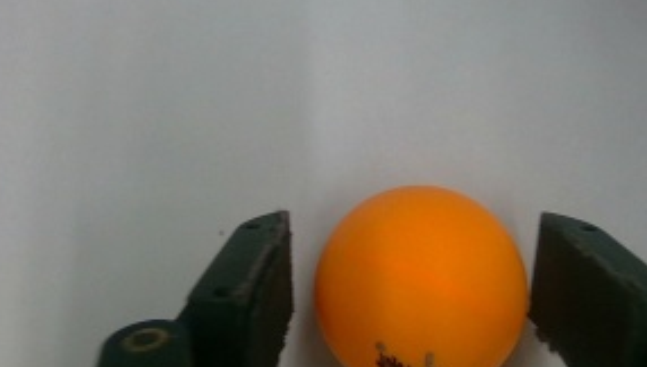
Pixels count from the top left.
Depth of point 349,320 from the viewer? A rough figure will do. Roughly 9 cm
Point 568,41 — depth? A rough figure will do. Roughly 13 cm
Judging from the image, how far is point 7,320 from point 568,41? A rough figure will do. Roughly 17 cm
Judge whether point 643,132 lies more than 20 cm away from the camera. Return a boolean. False
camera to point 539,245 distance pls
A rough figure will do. Roughly 9 cm
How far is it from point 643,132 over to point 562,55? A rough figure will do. Roughly 3 cm
